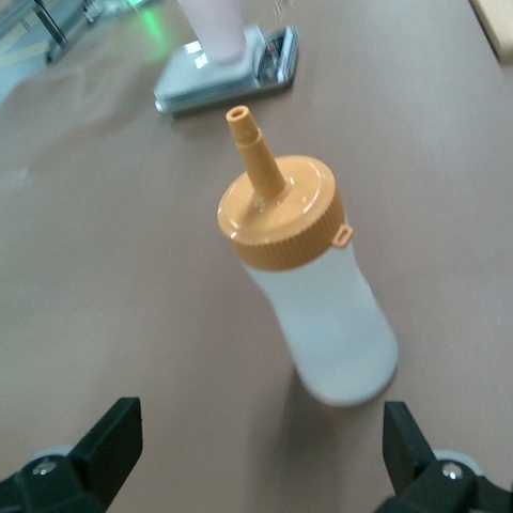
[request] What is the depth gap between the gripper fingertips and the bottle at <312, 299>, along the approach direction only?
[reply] About 2.9 cm
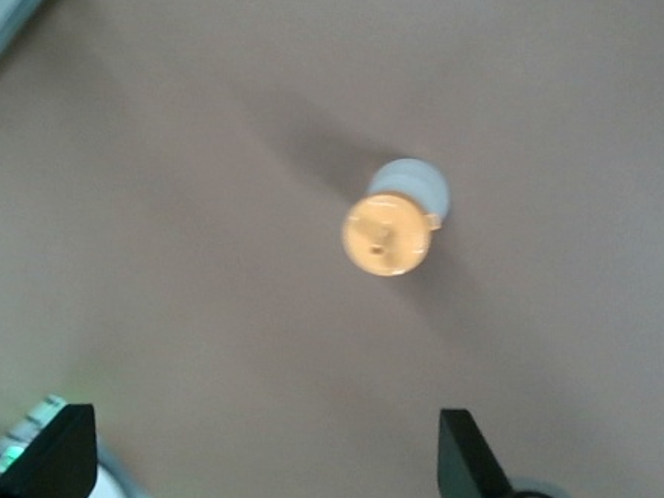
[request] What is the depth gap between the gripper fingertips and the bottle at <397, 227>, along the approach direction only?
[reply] About 20.7 cm
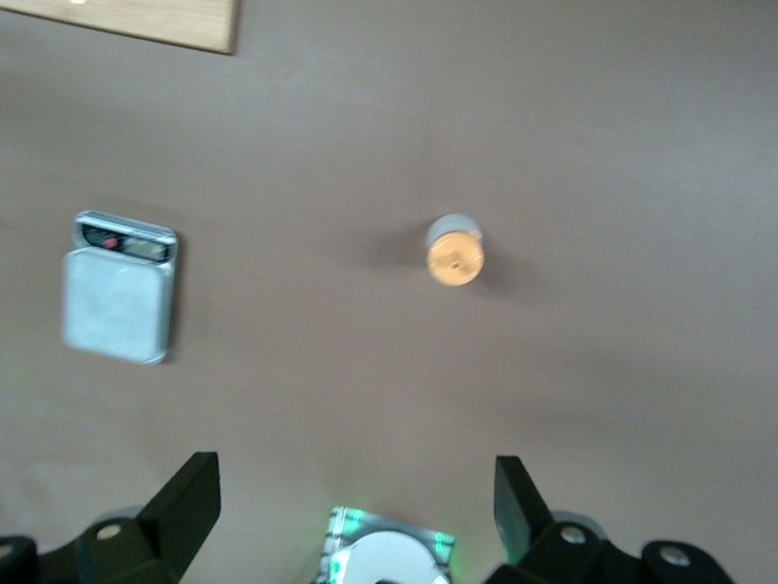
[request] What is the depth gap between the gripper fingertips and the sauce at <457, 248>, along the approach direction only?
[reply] About 30.8 cm
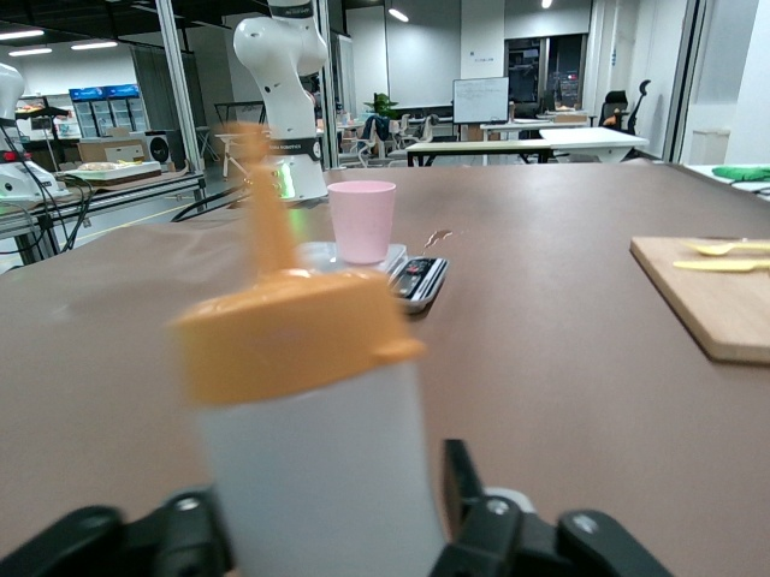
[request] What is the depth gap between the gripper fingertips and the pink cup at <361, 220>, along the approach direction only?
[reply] About 34.5 cm
